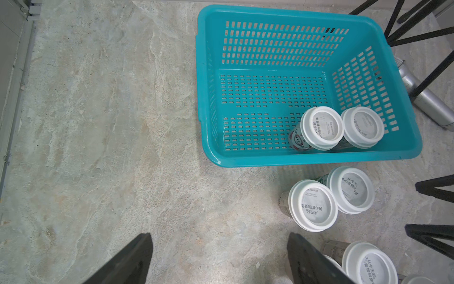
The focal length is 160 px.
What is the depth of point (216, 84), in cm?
34.5
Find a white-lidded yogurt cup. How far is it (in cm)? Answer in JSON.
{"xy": [308, 203], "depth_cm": 24.1}
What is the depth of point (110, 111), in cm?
30.9
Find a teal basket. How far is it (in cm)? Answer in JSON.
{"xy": [281, 62], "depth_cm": 35.8}
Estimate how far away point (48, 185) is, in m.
0.27
